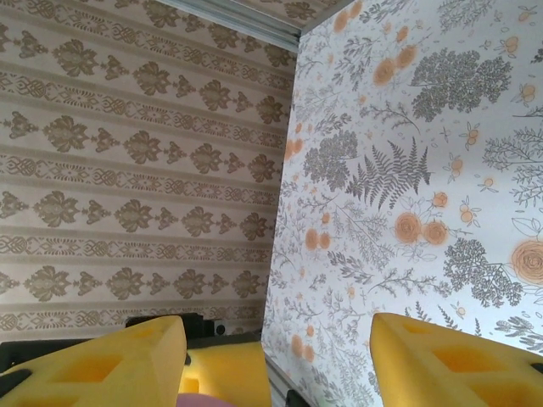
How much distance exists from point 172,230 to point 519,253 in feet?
2.001

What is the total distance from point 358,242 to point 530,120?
0.868 feet

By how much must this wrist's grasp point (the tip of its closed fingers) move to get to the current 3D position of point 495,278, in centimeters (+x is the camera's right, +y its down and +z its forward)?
(22.1, 4.0, 23.6)

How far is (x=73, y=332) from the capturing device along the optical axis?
25.39 inches

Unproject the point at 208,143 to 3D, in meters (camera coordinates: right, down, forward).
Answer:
(-0.147, -0.133, 0.740)

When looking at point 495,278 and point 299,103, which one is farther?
point 299,103

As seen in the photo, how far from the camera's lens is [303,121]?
690 millimetres

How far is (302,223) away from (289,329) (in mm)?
211

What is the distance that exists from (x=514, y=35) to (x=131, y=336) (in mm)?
435

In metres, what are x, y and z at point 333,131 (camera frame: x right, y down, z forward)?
(0.106, -0.130, 0.596)

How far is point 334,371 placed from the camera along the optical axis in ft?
1.716

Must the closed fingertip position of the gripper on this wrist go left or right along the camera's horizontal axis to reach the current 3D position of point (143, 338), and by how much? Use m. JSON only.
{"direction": "left", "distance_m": 0.031}

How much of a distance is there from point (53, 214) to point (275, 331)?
492 millimetres

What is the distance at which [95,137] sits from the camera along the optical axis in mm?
638

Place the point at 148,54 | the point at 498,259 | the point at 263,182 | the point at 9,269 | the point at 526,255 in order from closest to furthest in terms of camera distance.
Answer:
the point at 526,255
the point at 498,259
the point at 9,269
the point at 148,54
the point at 263,182

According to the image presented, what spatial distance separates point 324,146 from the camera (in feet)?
2.009

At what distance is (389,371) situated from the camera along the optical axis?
81mm

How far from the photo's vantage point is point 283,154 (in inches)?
32.61

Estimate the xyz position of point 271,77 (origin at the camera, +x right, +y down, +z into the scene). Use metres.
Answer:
(-0.007, -0.304, 0.798)

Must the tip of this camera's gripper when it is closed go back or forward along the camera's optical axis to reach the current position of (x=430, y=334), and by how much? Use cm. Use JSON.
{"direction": "back", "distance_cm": 1.8}

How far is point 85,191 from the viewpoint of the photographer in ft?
2.089

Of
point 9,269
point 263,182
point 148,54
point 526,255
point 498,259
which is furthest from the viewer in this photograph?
point 263,182

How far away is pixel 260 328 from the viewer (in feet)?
2.735

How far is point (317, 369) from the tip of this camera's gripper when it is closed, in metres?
0.534

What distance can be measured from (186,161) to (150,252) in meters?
0.208

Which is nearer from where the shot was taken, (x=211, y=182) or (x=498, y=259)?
(x=498, y=259)
